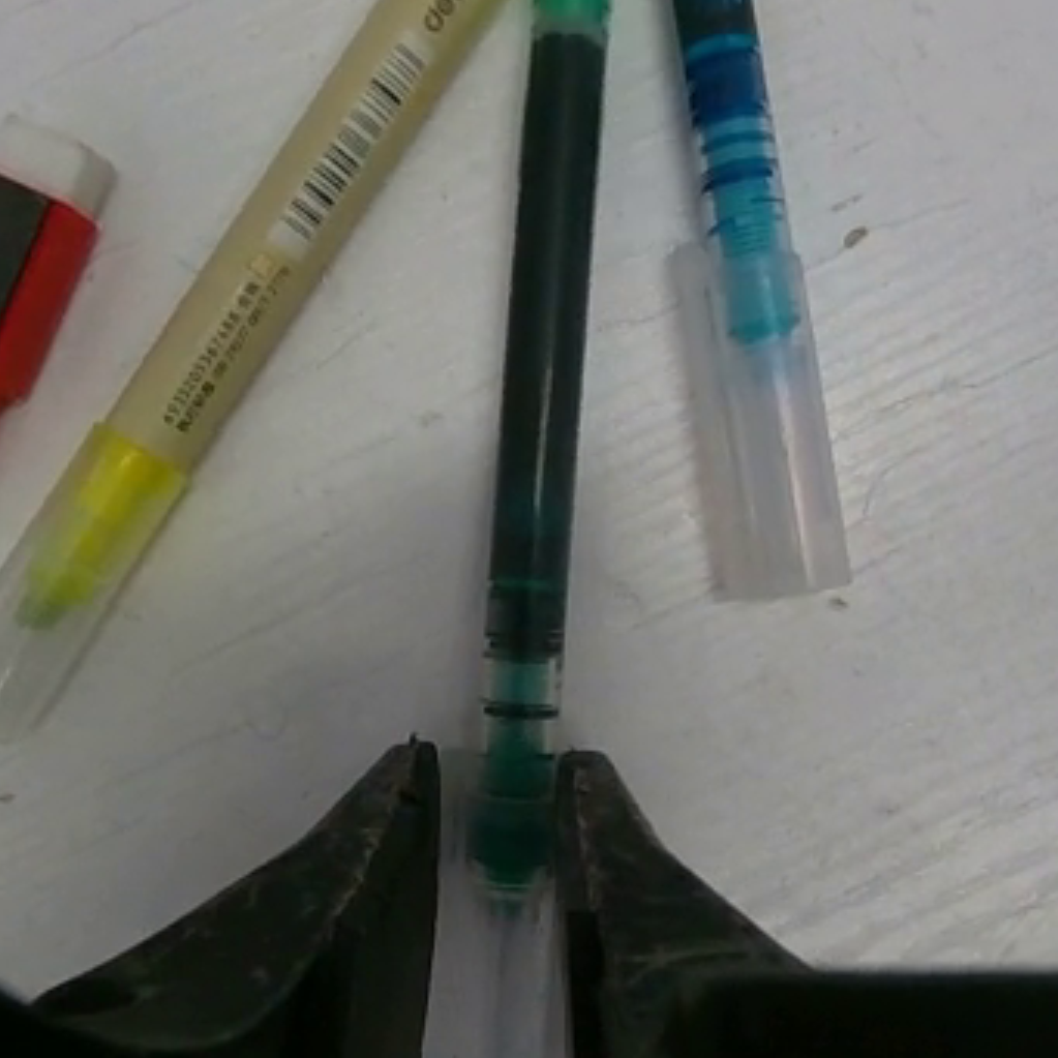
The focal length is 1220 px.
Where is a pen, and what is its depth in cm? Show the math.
Position in the image: (38, 615)
Edge pixels: (202, 269), (288, 325)
Apparent size = √((288 − 202)² + (325 − 269)²) = 103 px
Physical size ≈ 1.2 cm
Distance from the camera = focal length × physical size / apparent size = 1220 × 1.2 / 103 = 14.2 cm
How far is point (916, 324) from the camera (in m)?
0.150
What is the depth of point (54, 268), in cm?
14.1
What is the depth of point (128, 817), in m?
0.152
